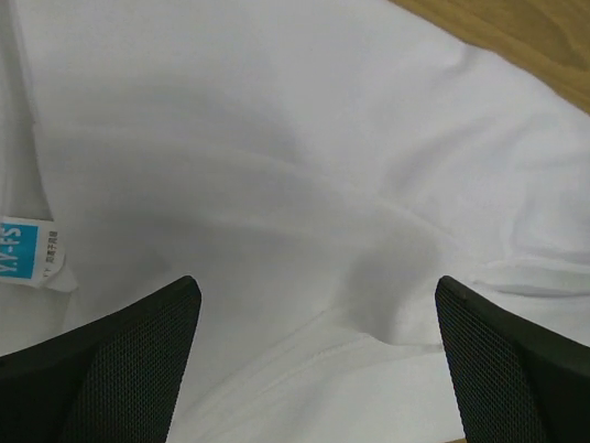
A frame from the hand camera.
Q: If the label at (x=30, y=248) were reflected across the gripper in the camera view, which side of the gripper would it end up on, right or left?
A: right
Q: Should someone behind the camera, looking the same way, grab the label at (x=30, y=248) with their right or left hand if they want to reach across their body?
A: right
